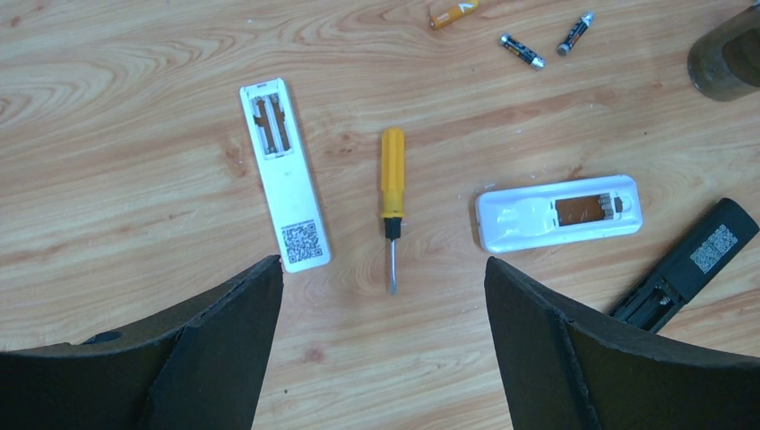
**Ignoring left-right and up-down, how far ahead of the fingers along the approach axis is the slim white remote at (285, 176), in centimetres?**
12.9 centimetres.

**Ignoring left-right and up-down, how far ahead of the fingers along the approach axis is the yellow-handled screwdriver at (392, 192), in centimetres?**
12.8 centimetres.

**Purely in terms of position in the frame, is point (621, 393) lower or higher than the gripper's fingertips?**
Lower.

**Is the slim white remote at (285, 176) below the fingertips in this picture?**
No.

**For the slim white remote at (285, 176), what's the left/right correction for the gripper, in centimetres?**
Left: 7.6 centimetres.

